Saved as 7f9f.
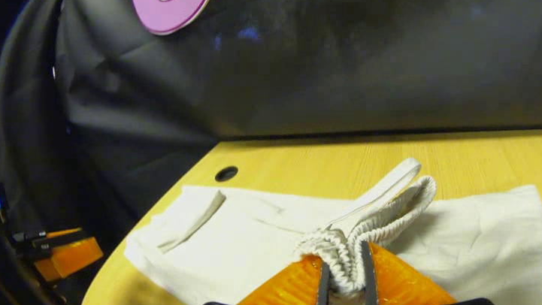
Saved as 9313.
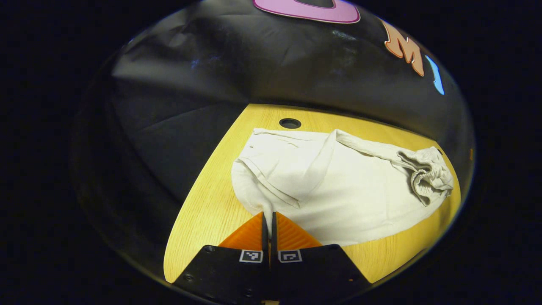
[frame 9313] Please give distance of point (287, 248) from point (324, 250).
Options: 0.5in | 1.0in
1.0in
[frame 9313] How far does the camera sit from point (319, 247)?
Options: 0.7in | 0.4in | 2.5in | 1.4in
2.5in
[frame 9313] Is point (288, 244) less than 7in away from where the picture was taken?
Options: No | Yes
Yes
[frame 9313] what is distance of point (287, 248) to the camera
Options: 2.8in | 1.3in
2.8in
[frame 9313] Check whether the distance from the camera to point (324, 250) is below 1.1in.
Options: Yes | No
No
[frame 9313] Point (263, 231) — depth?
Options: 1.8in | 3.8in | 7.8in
3.8in
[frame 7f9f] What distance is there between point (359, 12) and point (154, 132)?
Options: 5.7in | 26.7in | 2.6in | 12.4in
26.7in
